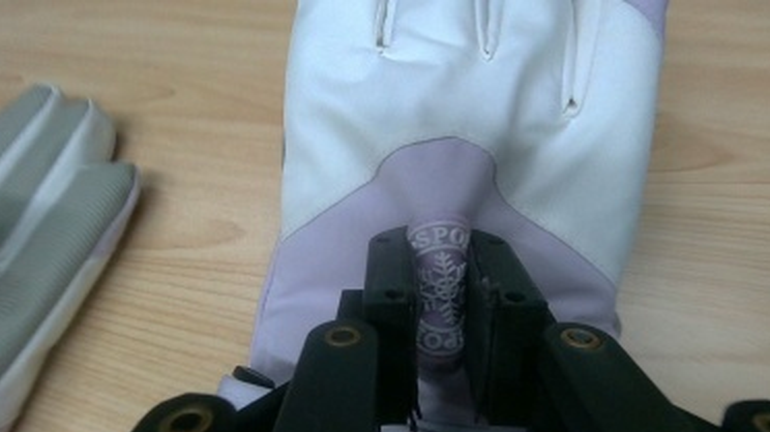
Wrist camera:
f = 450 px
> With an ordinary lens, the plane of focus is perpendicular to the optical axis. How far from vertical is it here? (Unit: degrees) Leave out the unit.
59
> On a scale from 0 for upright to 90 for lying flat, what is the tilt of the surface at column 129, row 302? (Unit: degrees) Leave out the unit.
90
